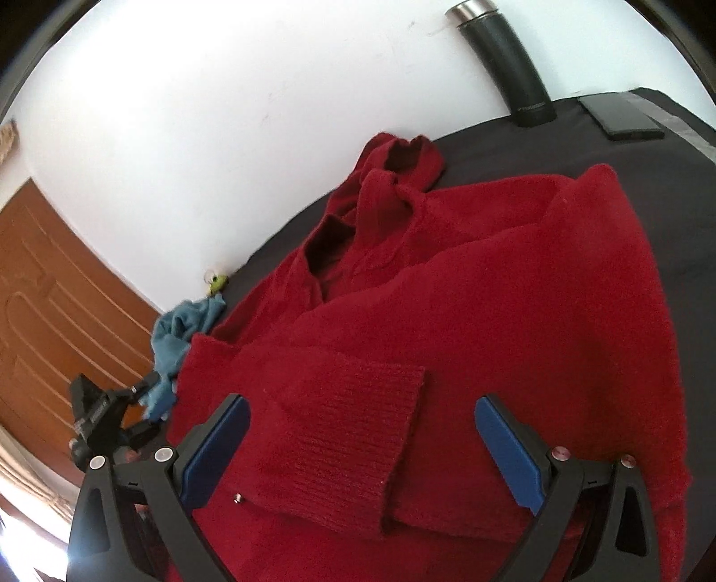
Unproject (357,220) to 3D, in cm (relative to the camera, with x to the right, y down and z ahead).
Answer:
(-0.3, -8.8, 25.8)

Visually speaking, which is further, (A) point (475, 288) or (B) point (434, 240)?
(B) point (434, 240)

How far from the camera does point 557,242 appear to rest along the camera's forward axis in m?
0.116

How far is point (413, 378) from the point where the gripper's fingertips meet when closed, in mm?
28

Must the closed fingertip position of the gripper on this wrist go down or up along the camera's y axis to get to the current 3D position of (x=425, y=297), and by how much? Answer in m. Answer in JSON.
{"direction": "up", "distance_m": 0.045}

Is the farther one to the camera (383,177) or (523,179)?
(383,177)

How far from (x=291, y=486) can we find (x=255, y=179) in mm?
545

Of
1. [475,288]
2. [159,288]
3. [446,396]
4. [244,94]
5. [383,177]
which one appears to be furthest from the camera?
[159,288]

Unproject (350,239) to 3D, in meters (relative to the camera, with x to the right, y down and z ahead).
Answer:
(-0.012, -0.085, 0.317)

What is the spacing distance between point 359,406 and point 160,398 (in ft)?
1.177

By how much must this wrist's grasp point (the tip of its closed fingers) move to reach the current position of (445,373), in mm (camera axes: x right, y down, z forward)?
(42, -6, 2)

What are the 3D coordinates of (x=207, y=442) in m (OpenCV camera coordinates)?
(-0.050, 0.043, 0.072)

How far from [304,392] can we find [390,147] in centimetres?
30.4

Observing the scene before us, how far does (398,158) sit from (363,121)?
0.125 meters

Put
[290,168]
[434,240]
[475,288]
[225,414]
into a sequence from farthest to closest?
[290,168] > [434,240] > [475,288] > [225,414]

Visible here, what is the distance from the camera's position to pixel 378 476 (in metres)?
0.113

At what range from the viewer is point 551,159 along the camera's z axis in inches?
7.47

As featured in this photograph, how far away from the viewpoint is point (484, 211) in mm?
173

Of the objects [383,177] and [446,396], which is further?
[383,177]

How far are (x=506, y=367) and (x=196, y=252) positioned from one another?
0.853 meters

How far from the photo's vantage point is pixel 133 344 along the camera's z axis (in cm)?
102.0

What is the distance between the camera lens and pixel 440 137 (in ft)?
1.175

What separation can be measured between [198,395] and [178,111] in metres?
0.550

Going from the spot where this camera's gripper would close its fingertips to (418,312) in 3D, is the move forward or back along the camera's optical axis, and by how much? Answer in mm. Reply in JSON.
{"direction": "forward", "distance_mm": 34}

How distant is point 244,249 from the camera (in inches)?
26.25

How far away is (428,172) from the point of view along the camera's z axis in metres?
0.295

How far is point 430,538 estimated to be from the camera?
84 millimetres
